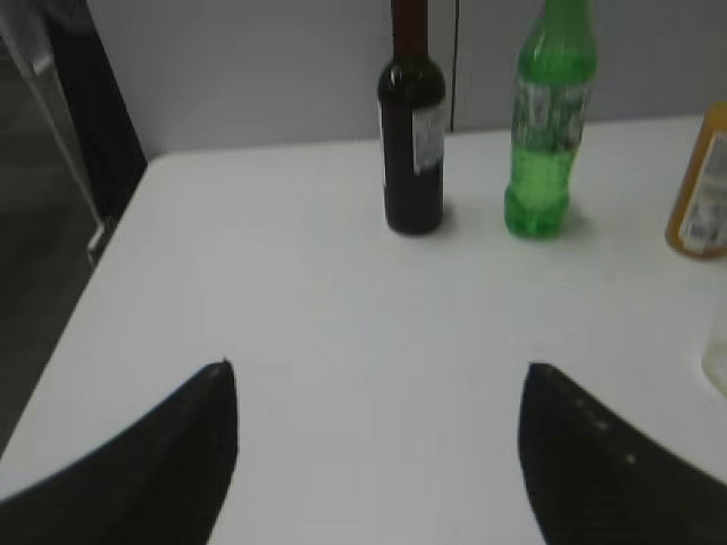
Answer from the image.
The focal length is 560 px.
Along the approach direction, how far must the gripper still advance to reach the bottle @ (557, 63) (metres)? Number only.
0.380
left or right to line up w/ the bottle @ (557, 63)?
right
